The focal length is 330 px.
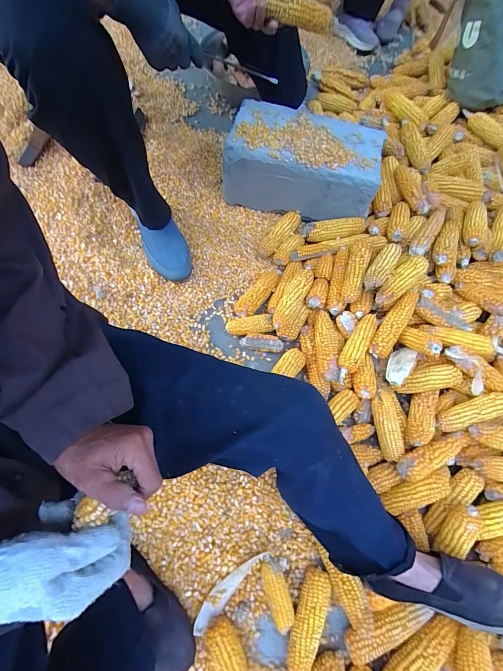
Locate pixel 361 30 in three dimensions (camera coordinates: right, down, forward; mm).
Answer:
(516, -1428, 1479)

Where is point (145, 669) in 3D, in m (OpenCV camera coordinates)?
(-0.151, 0.471, 0.477)

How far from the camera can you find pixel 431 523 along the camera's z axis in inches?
25.96

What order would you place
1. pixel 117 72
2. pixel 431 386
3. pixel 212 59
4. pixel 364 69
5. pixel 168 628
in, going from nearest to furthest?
pixel 117 72 → pixel 168 628 → pixel 431 386 → pixel 212 59 → pixel 364 69

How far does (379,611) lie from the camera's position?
59.1 centimetres

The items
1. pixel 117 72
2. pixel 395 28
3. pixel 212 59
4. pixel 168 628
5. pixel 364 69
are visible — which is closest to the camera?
pixel 117 72

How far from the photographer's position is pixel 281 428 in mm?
361

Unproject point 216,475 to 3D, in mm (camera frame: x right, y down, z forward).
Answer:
(-70, 275, 652)

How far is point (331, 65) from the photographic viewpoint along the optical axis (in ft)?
4.299

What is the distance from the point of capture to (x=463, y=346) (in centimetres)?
68.6

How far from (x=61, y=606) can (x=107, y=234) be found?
80.1 cm

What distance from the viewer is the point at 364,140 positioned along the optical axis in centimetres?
84.2

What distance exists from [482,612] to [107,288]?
931mm

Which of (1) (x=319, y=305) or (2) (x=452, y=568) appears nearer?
(2) (x=452, y=568)

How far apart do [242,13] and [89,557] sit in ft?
3.305

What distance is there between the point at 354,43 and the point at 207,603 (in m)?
2.075

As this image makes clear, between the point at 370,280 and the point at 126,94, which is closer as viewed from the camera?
the point at 126,94

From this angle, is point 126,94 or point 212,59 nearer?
point 126,94

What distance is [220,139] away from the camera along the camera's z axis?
104.1 centimetres

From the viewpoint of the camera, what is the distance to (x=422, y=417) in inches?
26.76

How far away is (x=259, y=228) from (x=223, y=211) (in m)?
0.121

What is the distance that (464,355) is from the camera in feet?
2.182

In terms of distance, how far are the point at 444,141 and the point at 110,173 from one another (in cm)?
101.6
